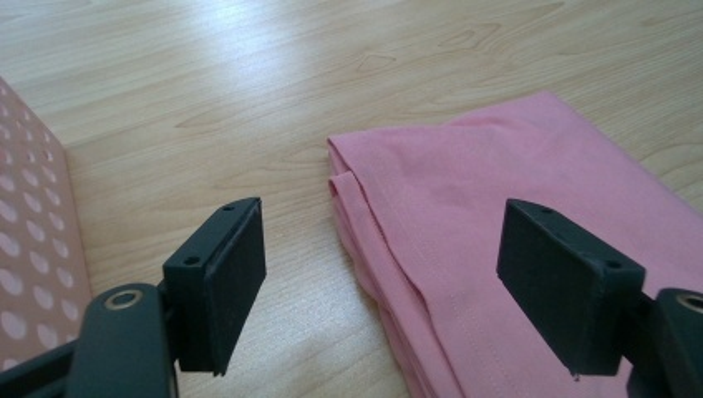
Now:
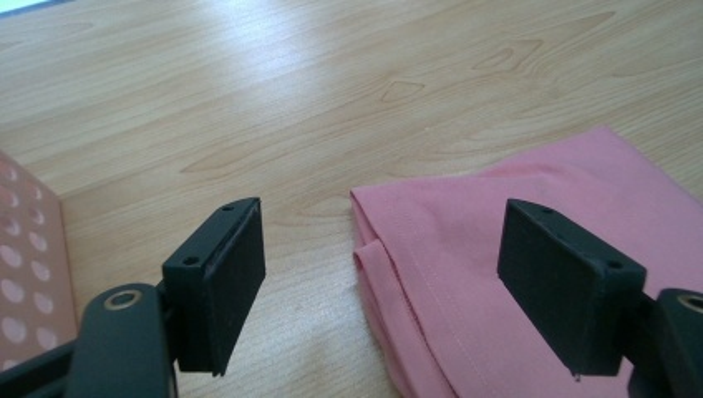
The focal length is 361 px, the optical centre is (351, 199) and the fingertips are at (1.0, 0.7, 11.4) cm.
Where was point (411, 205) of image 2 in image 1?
[379, 147]
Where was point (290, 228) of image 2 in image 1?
[274, 172]
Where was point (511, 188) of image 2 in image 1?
[465, 133]
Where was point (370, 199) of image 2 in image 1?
[345, 143]
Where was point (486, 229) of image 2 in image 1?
[443, 165]
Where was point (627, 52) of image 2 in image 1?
[572, 35]
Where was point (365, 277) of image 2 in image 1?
[339, 200]
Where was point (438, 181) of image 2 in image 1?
[403, 129]
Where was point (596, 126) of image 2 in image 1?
[542, 92]
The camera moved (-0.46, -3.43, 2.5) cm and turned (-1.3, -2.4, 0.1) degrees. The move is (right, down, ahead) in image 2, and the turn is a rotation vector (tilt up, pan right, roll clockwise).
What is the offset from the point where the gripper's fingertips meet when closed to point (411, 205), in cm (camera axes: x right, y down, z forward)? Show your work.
Match in image 1: (379, 147)
Lens distortion: small
Without the rotation = (379, 147) rotated by (1.3, 2.4, -0.1) degrees = (394, 138)
Disparity in y = 138 - 205 = -67 px
Pixels from centre = 138 - 199 = -61 px
Depth = (focal length * move down - pixels from centre * move ahead) / disparity = (361 * (-3.43) - (-61) * 2.5) / (-67) = (-1238.23 - (-152.5)) / (-67) = -1085.73 / (-67) = 16.2 cm
Right of the camera = (x - centre x) * depth / focal length = (411 - 351) * 16.2 / 361 = 2.7 cm
Down from the camera = (y - centre y) * depth / focal length = (205 - 199) * 16.2 / 361 = 0.3 cm
From the fingertips = (right, down, depth) - fingertips = (2.7, 0.3, 16.2) - (1.0, 0.7, 11.4) = (1.7, -0.4, 4.8) cm
Between the fingers? no
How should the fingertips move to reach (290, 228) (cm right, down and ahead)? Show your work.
Match in image 1: (274, 172)
Lens distortion: small
Without the rotation = (274, 172) rotated by (1.3, 2.4, -0.1) degrees = (289, 164)
Disparity in y = 164 - 228 = -64 px
Pixels from centre = 164 - 199 = -35 px
Depth = (focal length * move down - pixels from centre * move ahead) / disparity = (361 * (-3.43) - (-35) * 2.5) / (-64) = (-1238.23 - (-87.5)) / (-64) = -1150.73 / (-64) = 18.0 cm
Right of the camera = (x - centre x) * depth / focal length = (290 - 351) * 18.0 / 361 = -3.0 cm
Down from the camera = (y - centre y) * depth / focal length = (228 - 199) * 18.0 / 361 = 1.4 cm
From the fingertips = (right, down, depth) - fingertips = (-3.0, 1.4, 18.0) - (1.0, 0.7, 11.4) = (-4.0, 0.7, 6.6) cm
Between the fingers? no
